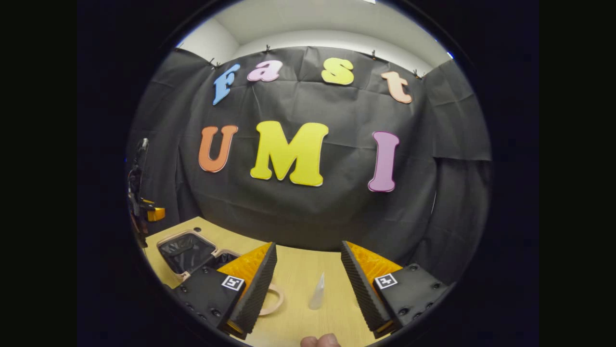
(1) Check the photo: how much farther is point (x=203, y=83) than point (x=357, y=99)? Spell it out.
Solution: one hundred seventy-seven millimetres
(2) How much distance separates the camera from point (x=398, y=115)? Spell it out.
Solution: six hundred ninety-four millimetres
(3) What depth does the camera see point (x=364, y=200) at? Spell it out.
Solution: six hundred sixty-seven millimetres
